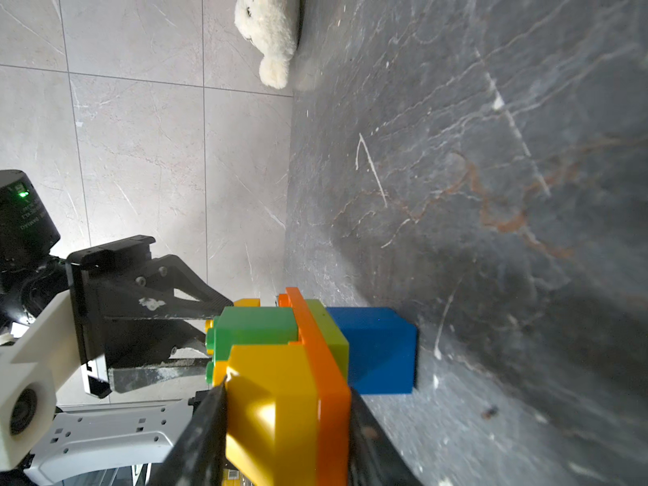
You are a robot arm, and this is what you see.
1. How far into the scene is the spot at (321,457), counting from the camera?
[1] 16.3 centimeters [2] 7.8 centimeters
[2] 7.8 centimeters
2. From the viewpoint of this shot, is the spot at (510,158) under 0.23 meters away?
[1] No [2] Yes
[2] Yes
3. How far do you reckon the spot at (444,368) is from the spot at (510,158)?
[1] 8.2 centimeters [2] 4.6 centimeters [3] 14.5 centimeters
[1] 8.2 centimeters
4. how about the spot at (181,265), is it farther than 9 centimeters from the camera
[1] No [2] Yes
[2] Yes
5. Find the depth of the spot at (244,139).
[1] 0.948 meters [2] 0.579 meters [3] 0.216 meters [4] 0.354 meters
[2] 0.579 meters
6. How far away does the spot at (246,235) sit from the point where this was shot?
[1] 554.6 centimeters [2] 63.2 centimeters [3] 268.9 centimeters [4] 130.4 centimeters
[2] 63.2 centimeters
